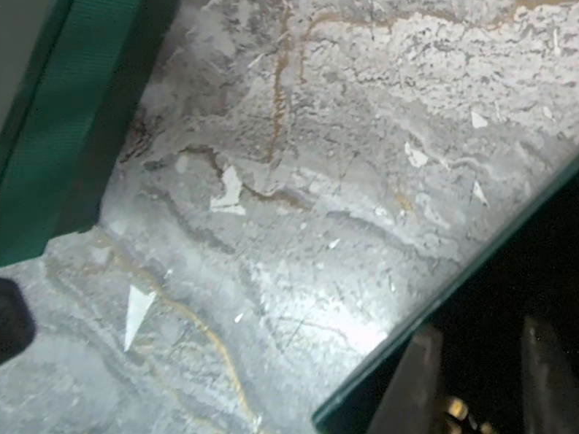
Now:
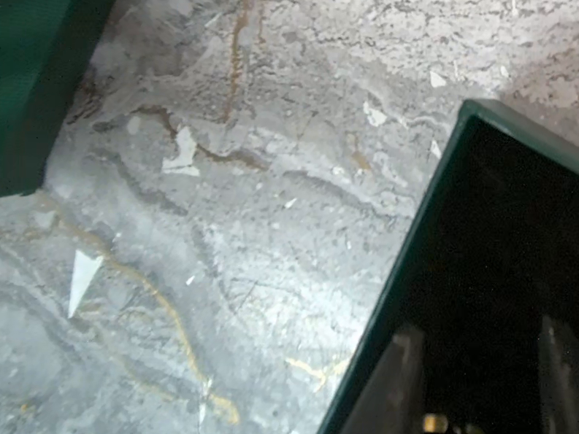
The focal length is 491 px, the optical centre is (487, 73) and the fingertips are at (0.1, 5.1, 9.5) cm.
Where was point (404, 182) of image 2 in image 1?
[447, 224]
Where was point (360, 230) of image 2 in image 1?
[403, 271]
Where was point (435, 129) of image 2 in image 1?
[477, 171]
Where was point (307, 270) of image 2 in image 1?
[352, 311]
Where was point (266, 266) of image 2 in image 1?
[311, 306]
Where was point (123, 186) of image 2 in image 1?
[173, 224]
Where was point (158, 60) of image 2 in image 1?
[203, 101]
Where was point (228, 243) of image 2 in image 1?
[275, 282]
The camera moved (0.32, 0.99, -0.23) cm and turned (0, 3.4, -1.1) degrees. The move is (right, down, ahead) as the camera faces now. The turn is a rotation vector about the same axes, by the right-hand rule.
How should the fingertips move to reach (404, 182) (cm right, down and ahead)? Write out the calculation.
Same point in image 1: (447, 224)
Lens distortion: small
Corrected for the turn = (447, 224) rotated by (0, -3.4, 1.1) degrees = (415, 224)
Disparity in y = 224 - 182 = 42 px
Pixels from centre = 224 - 73 = 151 px
Depth = (focal length * move down - pixels from centre * move ahead) / disparity = (491 * 0.99 - 151 * (-0.23)) / 42 = (486.09 - (-34.73)) / 42 = 520.82 / 42 = 12.4 cm
Right of the camera ~ -2.1 cm
Down from the camera ~ 2.6 cm
Offset = (right, down, depth) - fingertips = (-2.1, 2.6, 12.4) - (0.1, 5.1, 9.5) = (-2.2, -2.5, 2.9) cm
Between the fingers? no
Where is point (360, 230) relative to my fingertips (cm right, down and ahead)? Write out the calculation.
Same point in image 1: (403, 271)
Lens distortion: small
Corrected for the turn = (403, 271) rotated by (0, -3.4, 1.1) degrees = (369, 271)
Disparity in y = 271 - 230 = 41 px
Pixels from centre = 271 - 73 = 198 px
Depth = (focal length * move down - pixels from centre * move ahead) / disparity = (491 * 0.99 - 198 * (-0.23)) / 41 = (486.09 - (-45.54)) / 41 = 531.63 / 41 = 13.0 cm
Right of the camera ~ -3.4 cm
Down from the camera ~ 3.9 cm
Offset = (right, down, depth) - fingertips = (-3.4, 3.9, 13.0) - (0.1, 5.1, 9.5) = (-3.5, -1.2, 3.5) cm
Between the fingers? no
